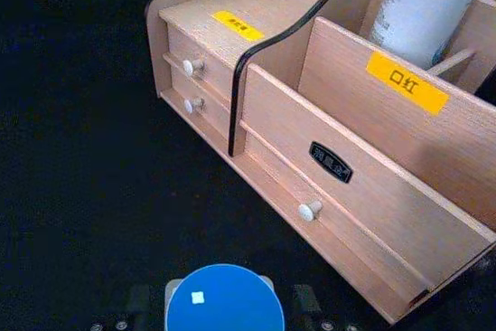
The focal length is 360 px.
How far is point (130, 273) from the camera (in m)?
0.236
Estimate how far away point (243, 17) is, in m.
0.279
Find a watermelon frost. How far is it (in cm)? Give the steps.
Position in the image: (225, 318)
Endpoints: (166, 318), (283, 315)
Size in the image = √((283 - 166)² + (318 - 315)²) = 117 px
True size ≈ 5.3 cm
Distance from the camera = focal length · true size / size in the image = 360 · 5.3 / 117 = 16.3 cm
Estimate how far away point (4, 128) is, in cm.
32.1
